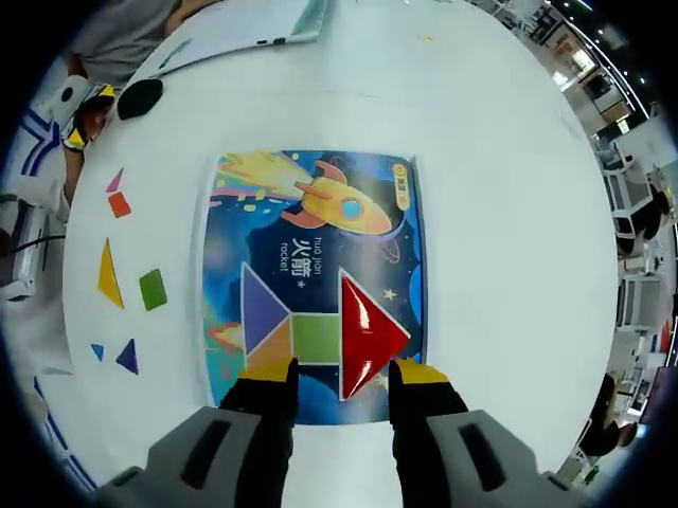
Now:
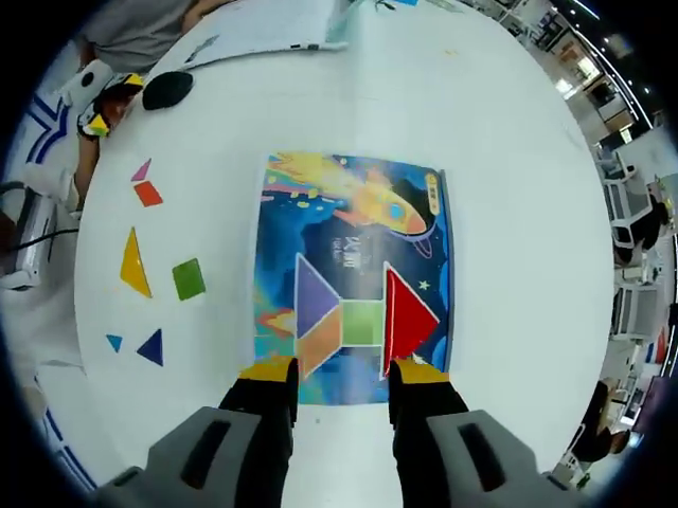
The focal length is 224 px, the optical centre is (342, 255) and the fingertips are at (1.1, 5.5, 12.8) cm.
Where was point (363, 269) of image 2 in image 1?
[314, 278]
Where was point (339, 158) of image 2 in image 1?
[290, 153]
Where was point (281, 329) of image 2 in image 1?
[229, 343]
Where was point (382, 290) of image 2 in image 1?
[337, 301]
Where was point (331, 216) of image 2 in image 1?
[278, 219]
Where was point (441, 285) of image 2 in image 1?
[411, 293]
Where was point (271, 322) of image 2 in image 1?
[219, 335]
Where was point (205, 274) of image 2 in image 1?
[166, 285]
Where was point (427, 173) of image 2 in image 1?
[395, 162]
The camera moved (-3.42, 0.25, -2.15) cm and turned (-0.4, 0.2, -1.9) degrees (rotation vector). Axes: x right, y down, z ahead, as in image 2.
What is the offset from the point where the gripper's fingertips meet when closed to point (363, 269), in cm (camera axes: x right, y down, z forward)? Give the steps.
Match in image 1: (314, 278)
Lens distortion: small
With the camera's turn undone = (314, 278) rotated by (0.4, -0.2, 1.9) degrees = (313, 275)
Shift in x = 313 - 363 = -50 px
Pixels from centre = 313 - 342 = -29 px
Depth = (focal length × move right - pixels from centre × move ahead) / shift = (224 × (-3.42) - (-29) × (-2.15)) / (-50) = (-766.08 - 62.35) / (-50) = -828.43 / (-50) = 16.6 cm
Right of the camera = (x - centre x) × depth / focal length = (363 - 342) × 16.6 / 224 = 1.6 cm
Down from the camera = (y - centre y) × depth / focal length = (269 - 255) × 16.6 / 224 = 1.0 cm
Offset = (right, down, depth) - fingertips = (1.6, 1.0, 16.6) - (1.1, 5.5, 12.8) = (0.5, -4.5, 3.8) cm
Would closing now pinch that exact spot? no
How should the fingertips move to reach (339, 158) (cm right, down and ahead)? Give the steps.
Match in image 1: (290, 153)
Lens distortion: too large to triangulate
Estimated depth ≈ 17.4 cm
Right of the camera ≈ -0.2 cm
Down from the camera ≈ -8.2 cm
Offset = (right, down, depth) - fingertips = (-0.2, -8.2, 17.4) - (1.1, 5.5, 12.8) = (-1.3, -13.7, 4.6) cm
Would closing now pinch that exact spot? no
